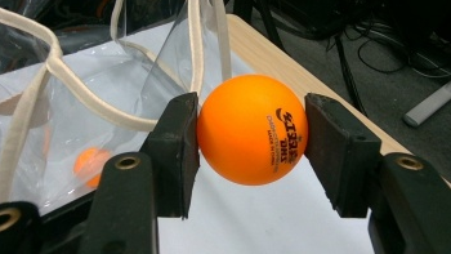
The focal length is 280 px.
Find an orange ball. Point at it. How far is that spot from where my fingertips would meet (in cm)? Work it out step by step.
Where the fingertips would meet: at (251, 115), depth ≈ 11.2 cm
Orange ball: at (92, 160), depth ≈ 27.8 cm
Forward = object depth - fingertip depth = 27.8 - 11.2 = 16.6 cm
Right of the fingertips ≈ -14.5 cm
Down from the fingertips ≈ 5.5 cm
Straight-line distance = √(forward² + right² + down²) = √(16.6² + (-14.5)² + 5.5²) = 22.7 cm
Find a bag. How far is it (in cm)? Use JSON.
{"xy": [92, 26], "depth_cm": 36.5}
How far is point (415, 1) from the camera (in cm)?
145.0
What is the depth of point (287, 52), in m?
1.553
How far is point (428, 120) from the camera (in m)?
1.283
